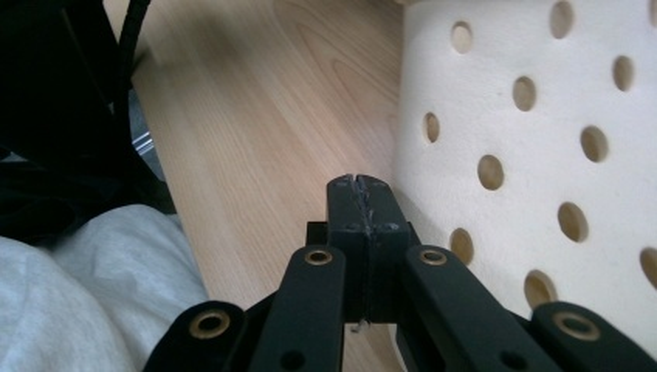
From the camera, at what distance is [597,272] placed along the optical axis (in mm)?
128

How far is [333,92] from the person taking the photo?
201 mm

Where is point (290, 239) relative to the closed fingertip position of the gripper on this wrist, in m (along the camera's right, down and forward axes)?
(-0.027, 0.020, 0.053)

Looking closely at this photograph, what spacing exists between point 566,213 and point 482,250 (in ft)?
0.139

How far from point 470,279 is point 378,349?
8.5 cm

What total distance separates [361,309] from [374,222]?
0.022 m

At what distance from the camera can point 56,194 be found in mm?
207

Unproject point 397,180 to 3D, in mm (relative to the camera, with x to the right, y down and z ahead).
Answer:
(33, -2, 160)

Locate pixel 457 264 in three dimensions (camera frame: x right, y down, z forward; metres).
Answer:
(0.027, 0.016, 0.070)

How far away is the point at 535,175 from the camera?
0.144 m

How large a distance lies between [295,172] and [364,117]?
50 millimetres

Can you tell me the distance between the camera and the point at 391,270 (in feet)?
0.263

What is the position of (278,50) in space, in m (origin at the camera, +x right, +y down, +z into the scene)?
(-0.034, -0.093, 0.231)

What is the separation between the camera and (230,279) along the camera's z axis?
164mm

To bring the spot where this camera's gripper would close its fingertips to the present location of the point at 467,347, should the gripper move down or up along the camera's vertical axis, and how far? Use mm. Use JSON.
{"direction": "down", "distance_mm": 17}

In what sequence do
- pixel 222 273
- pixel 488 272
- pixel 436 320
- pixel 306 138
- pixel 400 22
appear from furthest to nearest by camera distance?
pixel 400 22, pixel 306 138, pixel 222 273, pixel 488 272, pixel 436 320

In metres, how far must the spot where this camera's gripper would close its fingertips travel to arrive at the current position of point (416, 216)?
0.044

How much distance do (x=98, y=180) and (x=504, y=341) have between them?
256mm

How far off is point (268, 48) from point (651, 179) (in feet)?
0.716

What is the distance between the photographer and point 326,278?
66mm

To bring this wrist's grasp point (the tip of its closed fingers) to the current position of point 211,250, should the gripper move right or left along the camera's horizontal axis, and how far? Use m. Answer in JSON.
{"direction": "left", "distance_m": 0.069}

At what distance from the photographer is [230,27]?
257mm

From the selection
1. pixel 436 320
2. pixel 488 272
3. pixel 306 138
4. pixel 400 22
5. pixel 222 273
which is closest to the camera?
pixel 436 320

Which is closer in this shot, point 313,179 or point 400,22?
point 313,179

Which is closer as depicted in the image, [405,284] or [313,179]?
[405,284]

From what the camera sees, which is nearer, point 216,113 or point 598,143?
point 598,143

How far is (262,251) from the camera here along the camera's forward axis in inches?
6.56
